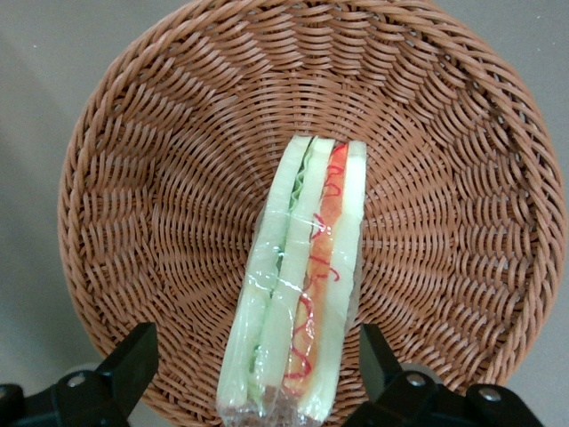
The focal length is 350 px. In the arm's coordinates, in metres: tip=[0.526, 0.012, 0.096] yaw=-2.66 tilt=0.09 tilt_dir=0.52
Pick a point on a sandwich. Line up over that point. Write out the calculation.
Sandwich: at (298, 285)
Going straight down, the gripper lands at: (261, 328)
Error right in the picture ≈ 0.017 m
Error up in the picture ≈ 0.022 m
Picture right, in the arm's axes = (cos(yaw), sin(yaw)) = (cos(-2.66), sin(-2.66)) = (-0.886, -0.463)
Picture up, in the arm's axes = (-sin(yaw), cos(yaw)) = (0.463, -0.886)
Move = error right × picture right + error up × picture up = 0.017 × (-0.886, -0.463) + 0.022 × (0.463, -0.886) = (-0.005, -0.027) m
Goal = tip + move = (0.526, 0.012) + (-0.005, -0.027) = (0.521, -0.015) m
Length of the move = √((-0.005)² + (-0.027)²) = 0.027 m
Lined up already (within 0.02 m)? 0.027 ≥ 0.02, so no
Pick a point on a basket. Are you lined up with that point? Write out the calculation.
Basket: at (160, 205)
Going straight down, the gripper lands at: (261, 328)
Error right in the picture ≈ -0.085 m
Error up in the picture ≈ 0.048 m
Picture right, in the arm's axes = (cos(yaw), sin(yaw)) = (cos(-2.66), sin(-2.66)) = (-0.886, -0.463)
Picture up, in the arm's axes = (-sin(yaw), cos(yaw)) = (0.463, -0.886)
Move = error right × picture right + error up × picture up = -0.085 × (-0.886, -0.463) + 0.048 × (0.463, -0.886) = (0.098, -0.003) m
Goal = tip + move = (0.526, 0.012) + (0.098, -0.003) = (0.624, 0.009) m
Length of the move = √(0.098² + (-0.003)²) = 0.098 m
Lined up (within 0.02 m)? 0.098 ≥ 0.02, so no
